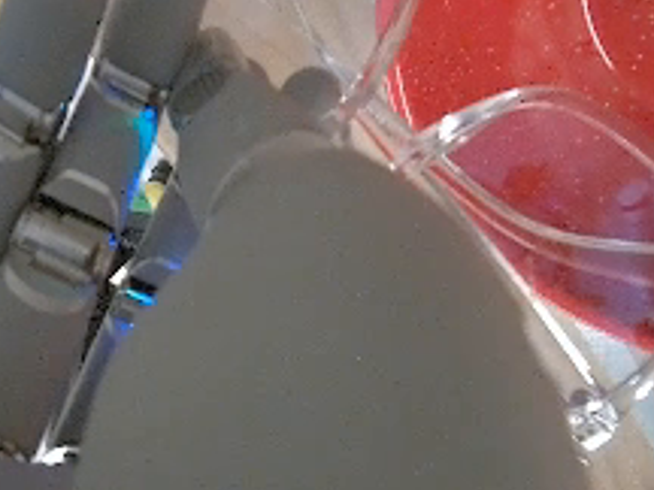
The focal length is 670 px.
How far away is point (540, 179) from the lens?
0.24 meters

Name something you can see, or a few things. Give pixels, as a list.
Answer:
- clear-framed glasses (558, 213)

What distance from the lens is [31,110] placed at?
10.2 centimetres

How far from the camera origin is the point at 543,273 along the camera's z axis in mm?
239

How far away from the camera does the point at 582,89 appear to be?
0.24 metres

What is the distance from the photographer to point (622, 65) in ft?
0.78

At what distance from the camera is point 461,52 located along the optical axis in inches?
9.15

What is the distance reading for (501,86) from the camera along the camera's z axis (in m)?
0.24
